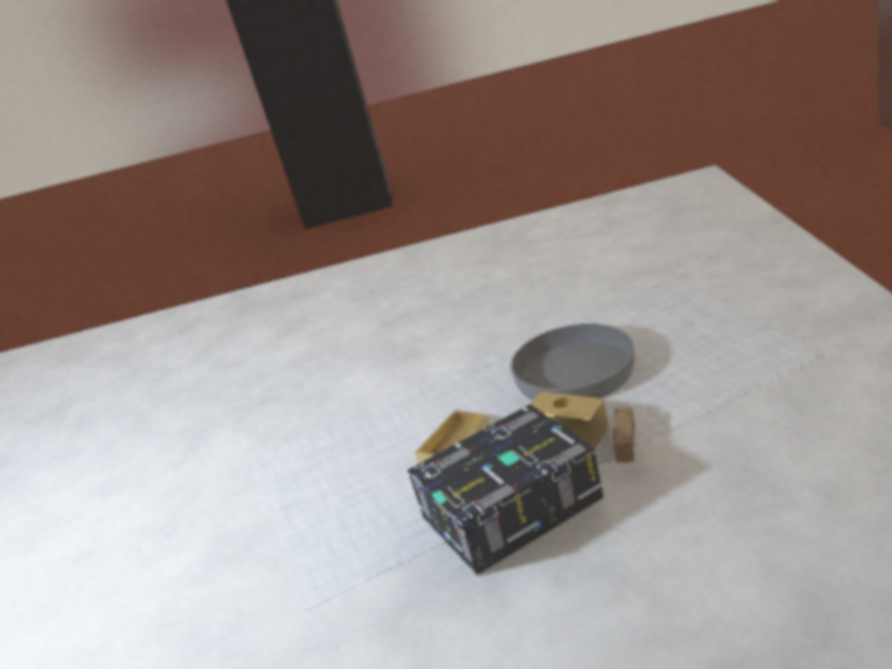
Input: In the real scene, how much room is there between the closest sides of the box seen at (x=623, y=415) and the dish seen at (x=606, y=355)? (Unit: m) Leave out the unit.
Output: 0.044
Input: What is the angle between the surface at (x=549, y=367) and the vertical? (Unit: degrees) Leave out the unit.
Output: 90
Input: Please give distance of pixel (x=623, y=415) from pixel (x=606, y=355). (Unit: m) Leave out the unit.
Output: 0.132
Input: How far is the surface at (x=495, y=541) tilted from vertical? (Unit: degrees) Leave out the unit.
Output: 0
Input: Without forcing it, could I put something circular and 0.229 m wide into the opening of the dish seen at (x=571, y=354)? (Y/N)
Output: N
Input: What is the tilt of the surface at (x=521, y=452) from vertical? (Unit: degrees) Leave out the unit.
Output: 90
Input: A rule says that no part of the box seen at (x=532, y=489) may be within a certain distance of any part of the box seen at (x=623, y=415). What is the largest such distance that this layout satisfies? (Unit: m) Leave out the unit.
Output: 0.033
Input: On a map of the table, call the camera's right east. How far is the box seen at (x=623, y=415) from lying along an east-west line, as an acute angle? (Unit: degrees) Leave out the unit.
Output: 78
